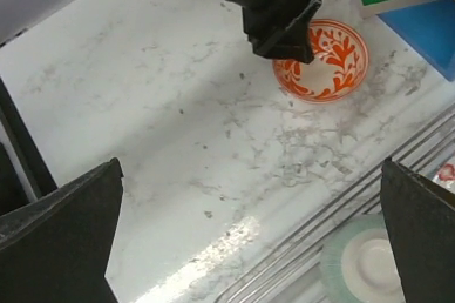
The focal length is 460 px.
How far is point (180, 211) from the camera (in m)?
0.555
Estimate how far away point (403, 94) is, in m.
0.579
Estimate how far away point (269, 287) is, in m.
0.505
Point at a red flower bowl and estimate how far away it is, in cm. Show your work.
Pixel: (337, 69)
Endpoints: (295, 95), (355, 31)
Size in the image = sqrt((355 - 295)**2 + (95 - 31)**2) = 88 px
Physical size ~ 10.8 cm
Distance = focal length * physical size / size in the image = 460 * 10.8 / 88 = 56.5 cm
